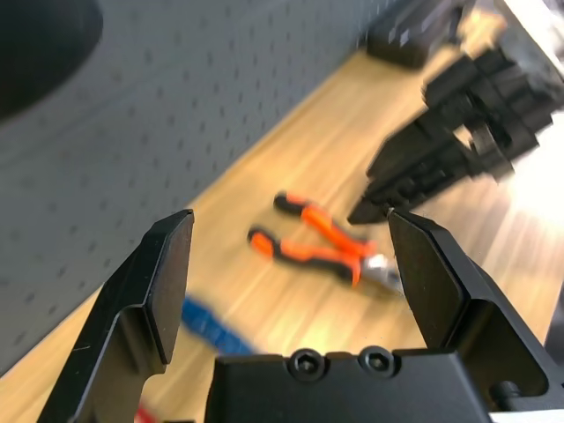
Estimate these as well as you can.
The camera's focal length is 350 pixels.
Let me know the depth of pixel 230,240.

31.3 cm.

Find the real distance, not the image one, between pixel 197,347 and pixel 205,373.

2.0 cm

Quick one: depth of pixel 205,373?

That's 25.1 cm.

